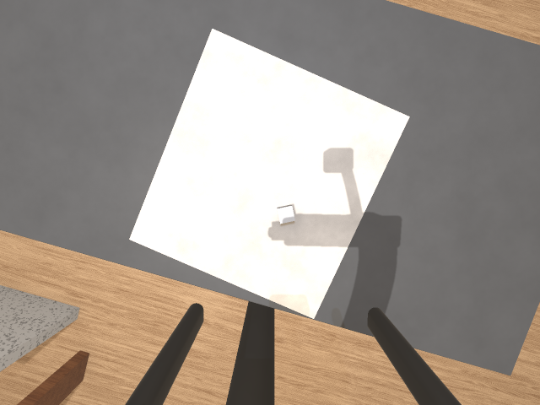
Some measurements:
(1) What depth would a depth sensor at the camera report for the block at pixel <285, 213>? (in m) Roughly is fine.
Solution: approx. 0.36 m
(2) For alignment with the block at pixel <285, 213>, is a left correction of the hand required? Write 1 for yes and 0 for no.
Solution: 0
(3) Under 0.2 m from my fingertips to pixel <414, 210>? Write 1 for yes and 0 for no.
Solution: 0
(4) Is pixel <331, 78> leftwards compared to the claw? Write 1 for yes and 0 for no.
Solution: 0
